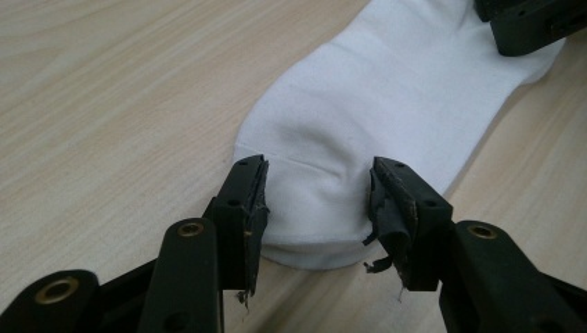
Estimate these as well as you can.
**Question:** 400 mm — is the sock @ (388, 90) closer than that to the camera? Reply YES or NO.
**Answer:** YES

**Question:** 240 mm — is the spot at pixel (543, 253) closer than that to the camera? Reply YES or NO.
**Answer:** YES

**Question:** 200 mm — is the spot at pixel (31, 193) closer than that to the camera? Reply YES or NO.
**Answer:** YES

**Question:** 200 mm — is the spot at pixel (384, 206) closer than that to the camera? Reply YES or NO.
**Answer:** YES

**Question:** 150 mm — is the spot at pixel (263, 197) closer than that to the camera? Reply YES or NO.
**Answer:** YES

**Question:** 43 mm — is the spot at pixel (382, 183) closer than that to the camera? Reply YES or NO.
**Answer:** NO

